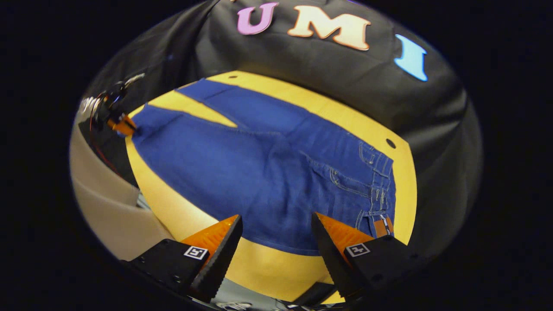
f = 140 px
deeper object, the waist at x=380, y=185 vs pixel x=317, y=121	Pixel x=317, y=121
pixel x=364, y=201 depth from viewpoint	9.3 in
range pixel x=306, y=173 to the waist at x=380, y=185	8.2 in
